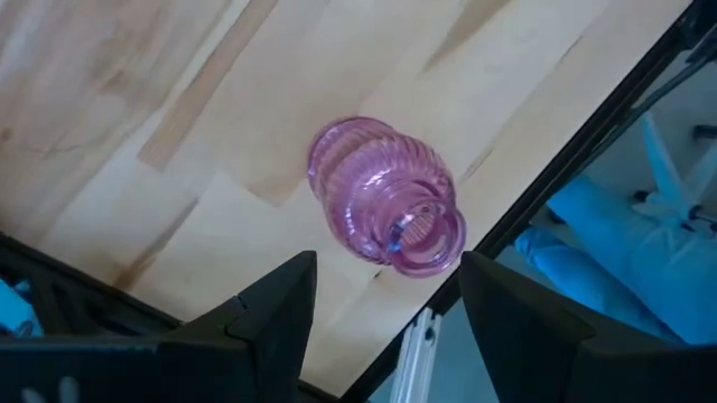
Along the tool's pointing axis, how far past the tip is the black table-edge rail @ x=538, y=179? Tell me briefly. About 170 mm, forward only.
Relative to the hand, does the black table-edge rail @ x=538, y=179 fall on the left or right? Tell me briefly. Going by the photo, right.
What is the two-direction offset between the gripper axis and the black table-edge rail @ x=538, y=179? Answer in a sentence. Shift 125 mm right and 21 mm down.
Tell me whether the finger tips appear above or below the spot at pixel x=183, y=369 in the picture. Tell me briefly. In the picture, the finger tips are above the spot at pixel x=183, y=369.
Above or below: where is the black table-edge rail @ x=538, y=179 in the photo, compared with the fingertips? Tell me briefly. In the photo, the black table-edge rail @ x=538, y=179 is above the fingertips.
